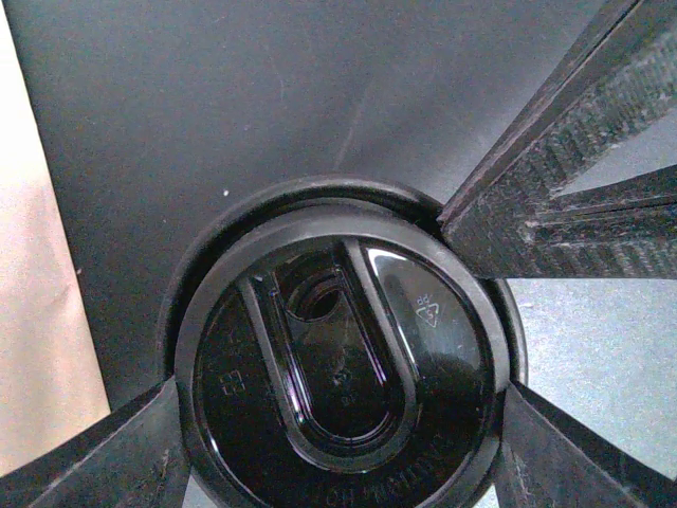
### Does the camera see the spot at pixel (x=350, y=71) at a greater distance than the spot at pixel (x=272, y=315)? Reply YES or NO.
YES

### Does the camera see the spot at pixel (x=182, y=370) at a greater distance than the spot at pixel (x=77, y=380)? Reply YES or NO.
NO

### Does the camera see the spot at pixel (x=181, y=204) at a greater distance than the black lid seen at (x=344, y=349)? Reply YES or NO.
YES

### does the spot at pixel (x=361, y=476) sit further than 3.9 centimeters away from the lens
Reply YES or NO.
YES

